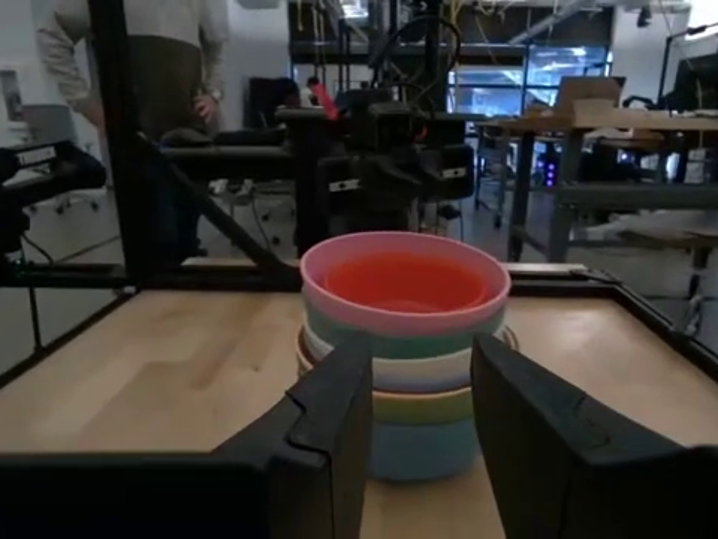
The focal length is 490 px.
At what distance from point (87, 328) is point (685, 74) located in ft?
14.162

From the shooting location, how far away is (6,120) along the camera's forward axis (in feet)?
15.764

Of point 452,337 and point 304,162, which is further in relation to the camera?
point 304,162

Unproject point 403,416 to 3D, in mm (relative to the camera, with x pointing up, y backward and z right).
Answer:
(-93, -308, 28)

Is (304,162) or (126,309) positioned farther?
(304,162)

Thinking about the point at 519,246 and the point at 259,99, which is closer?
the point at 519,246

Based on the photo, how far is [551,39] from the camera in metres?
5.381

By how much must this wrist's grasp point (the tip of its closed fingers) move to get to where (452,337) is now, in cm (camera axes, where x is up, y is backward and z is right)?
(-2.2, -18.6, 4.4)

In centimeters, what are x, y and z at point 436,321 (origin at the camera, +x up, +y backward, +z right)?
(-3.1, -28.8, 4.6)

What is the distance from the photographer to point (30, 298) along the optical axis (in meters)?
0.743

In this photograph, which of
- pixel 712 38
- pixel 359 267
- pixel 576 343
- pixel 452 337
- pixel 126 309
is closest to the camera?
pixel 452 337

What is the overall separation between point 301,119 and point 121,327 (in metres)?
0.584

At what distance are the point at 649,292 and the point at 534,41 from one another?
3622 millimetres

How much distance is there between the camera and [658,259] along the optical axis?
11.650 ft

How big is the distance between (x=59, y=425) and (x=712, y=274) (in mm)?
3981

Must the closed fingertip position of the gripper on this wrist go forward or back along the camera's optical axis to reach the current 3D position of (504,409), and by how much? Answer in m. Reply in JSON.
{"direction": "back", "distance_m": 0.030}

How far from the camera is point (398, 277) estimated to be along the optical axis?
409mm

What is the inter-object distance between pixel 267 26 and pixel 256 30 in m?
0.123

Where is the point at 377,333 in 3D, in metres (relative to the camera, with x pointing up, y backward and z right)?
(-0.038, -0.293, 0.011)

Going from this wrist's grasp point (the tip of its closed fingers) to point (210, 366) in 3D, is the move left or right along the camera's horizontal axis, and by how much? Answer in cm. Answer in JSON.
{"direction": "left", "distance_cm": 17.3}

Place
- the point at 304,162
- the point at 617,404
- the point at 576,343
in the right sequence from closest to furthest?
the point at 617,404, the point at 576,343, the point at 304,162

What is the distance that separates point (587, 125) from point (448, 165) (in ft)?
5.803

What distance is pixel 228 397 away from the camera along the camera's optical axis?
1.531 ft

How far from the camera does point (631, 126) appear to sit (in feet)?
6.707

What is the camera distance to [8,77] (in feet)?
15.469

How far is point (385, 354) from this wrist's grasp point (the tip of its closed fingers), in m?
0.192

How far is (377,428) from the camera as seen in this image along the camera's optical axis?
1.042ft
